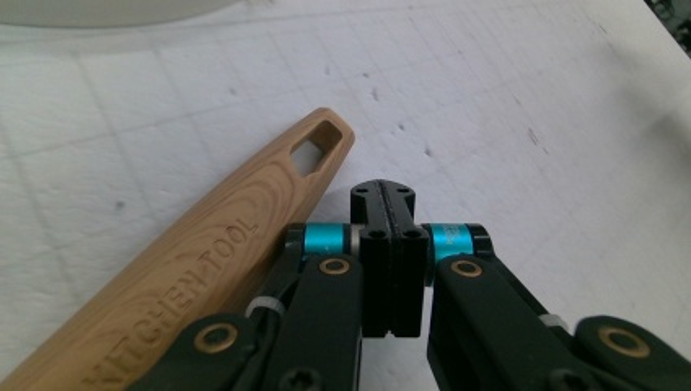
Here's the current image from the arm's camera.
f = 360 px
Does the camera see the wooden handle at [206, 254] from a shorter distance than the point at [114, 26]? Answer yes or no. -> Yes.
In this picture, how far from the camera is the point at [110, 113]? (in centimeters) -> Roughly 9.2 centimeters.
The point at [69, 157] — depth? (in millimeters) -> Roughly 84 millimeters.
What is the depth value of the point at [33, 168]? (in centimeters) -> Roughly 8.0 centimeters.
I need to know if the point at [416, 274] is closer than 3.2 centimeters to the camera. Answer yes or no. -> No.
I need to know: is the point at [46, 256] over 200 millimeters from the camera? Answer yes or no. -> No.
